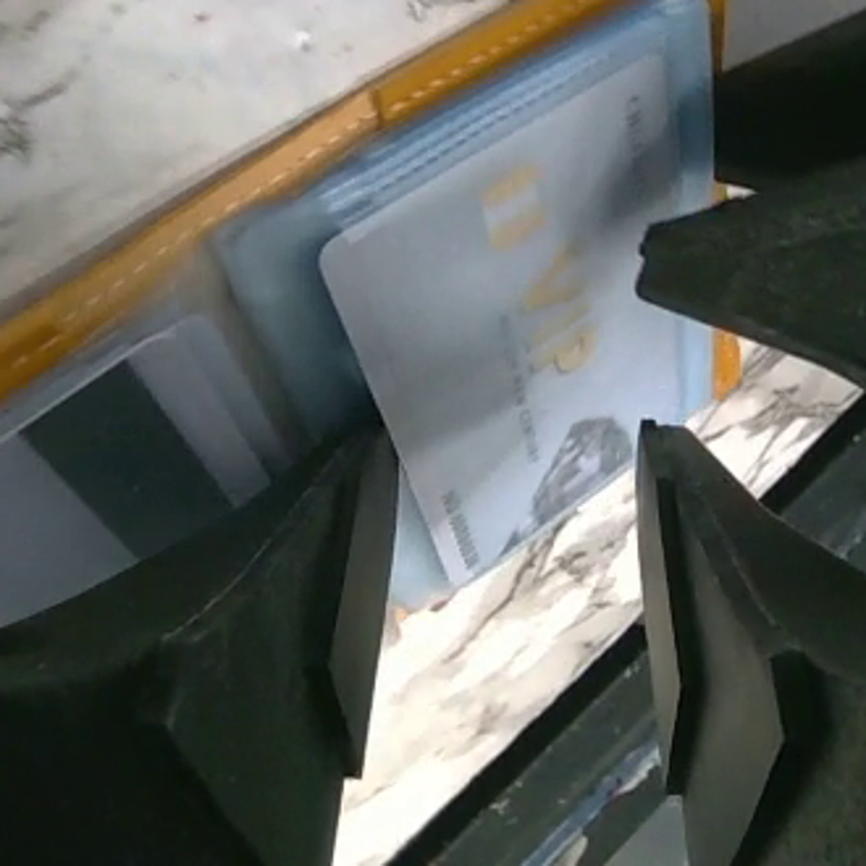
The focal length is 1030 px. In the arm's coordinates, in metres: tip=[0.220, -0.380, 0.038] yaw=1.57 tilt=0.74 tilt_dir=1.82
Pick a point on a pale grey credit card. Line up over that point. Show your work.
Pale grey credit card: pixel (505, 334)
Going straight down, the gripper lands at: (477, 413)
Offset right in the picture ≈ 0.006 m
Offset up in the picture ≈ 0.012 m
Picture right, in the arm's axes = (cos(yaw), sin(yaw)) = (cos(1.57), sin(1.57)) = (0.001, 1.000)
Picture up, in the arm's axes = (-sin(yaw), cos(yaw)) = (-1.000, 0.001)
Move = offset right · picture right + offset up · picture up = 0.006 · (0.001, 1.000) + 0.012 · (-1.000, 0.001) = (-0.012, 0.006) m
New position = tip + move = (0.220, -0.380) + (-0.012, 0.006) = (0.208, -0.374) m
Distance to move = √((-0.012)² + 0.006²) = 0.013 m
Lined up before the move (within 0.02 m)? 0.013 < 0.02, so yes
